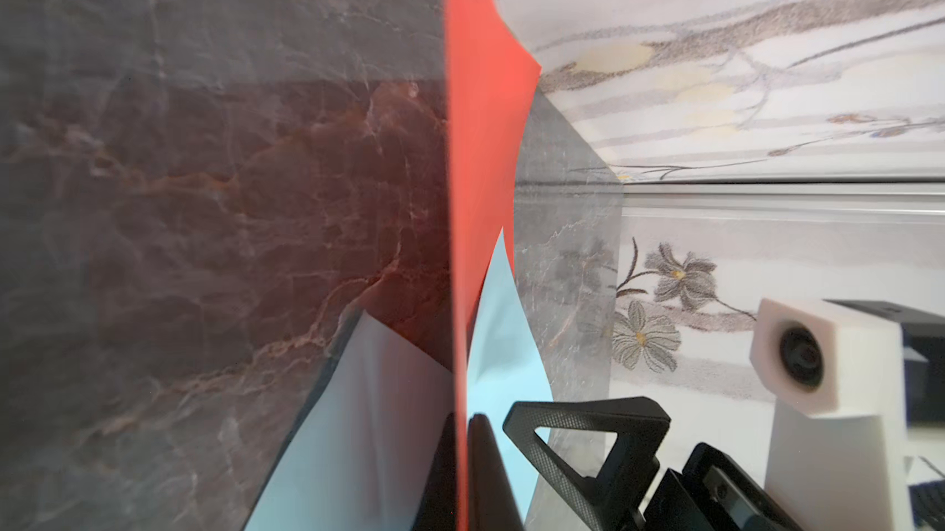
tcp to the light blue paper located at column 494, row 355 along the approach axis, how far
about 10.2 cm
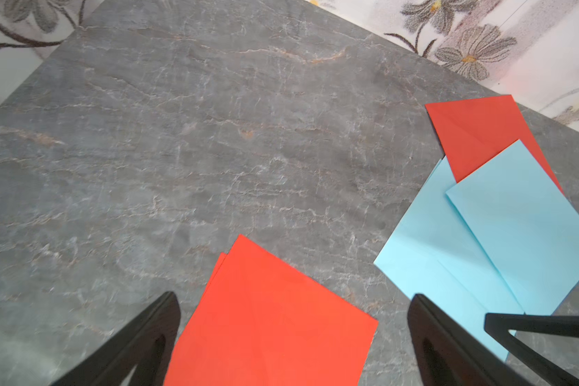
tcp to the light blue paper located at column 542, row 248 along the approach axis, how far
about 19.4 cm
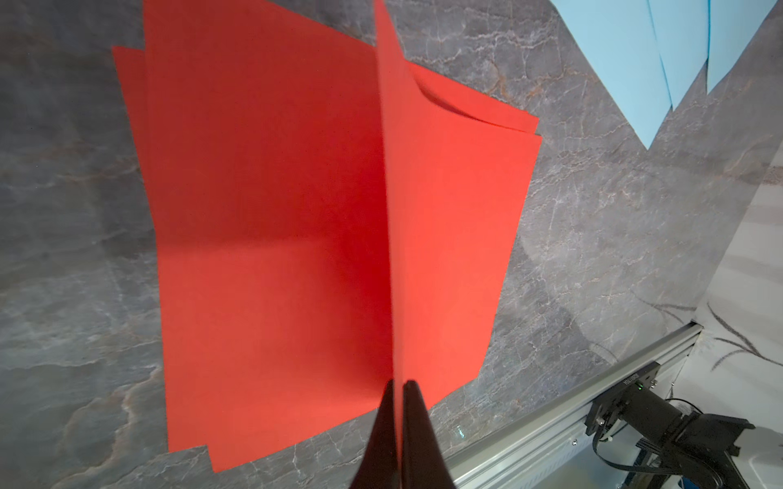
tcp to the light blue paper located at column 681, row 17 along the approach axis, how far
about 20.0 cm
